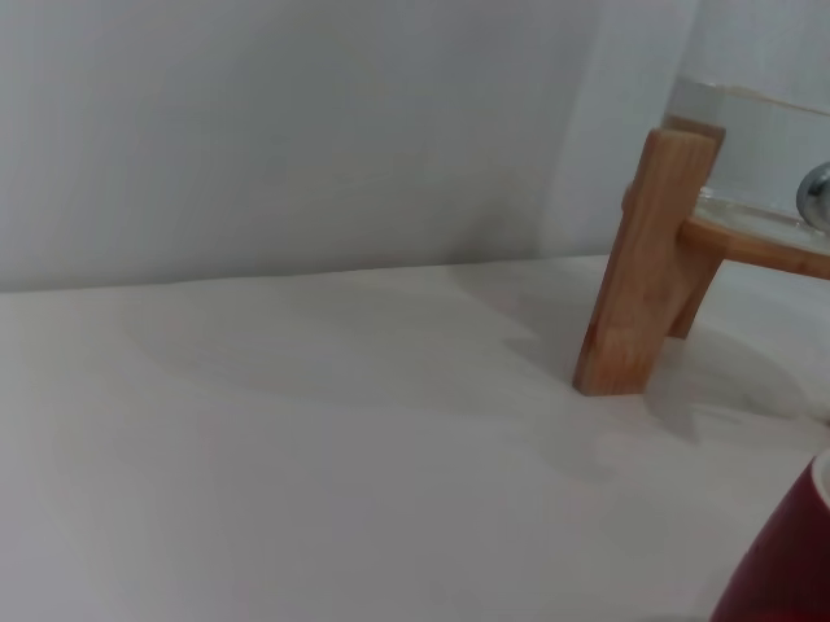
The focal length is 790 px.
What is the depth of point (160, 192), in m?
0.45
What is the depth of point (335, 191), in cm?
51.3
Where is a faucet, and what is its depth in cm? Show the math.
Location: (817, 195)
Endpoints: (813, 170), (813, 227)
Apparent span = 227 − 170 = 57 px
Actual span ≈ 2.6 cm
Distance from the camera = focal length × actual span ÷ apparent span = 790 × 2.6 ÷ 57 = 36.0 cm
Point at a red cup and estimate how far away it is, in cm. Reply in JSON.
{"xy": [785, 564], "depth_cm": 20.4}
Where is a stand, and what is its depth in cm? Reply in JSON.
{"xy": [642, 272], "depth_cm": 40.3}
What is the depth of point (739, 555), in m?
0.32
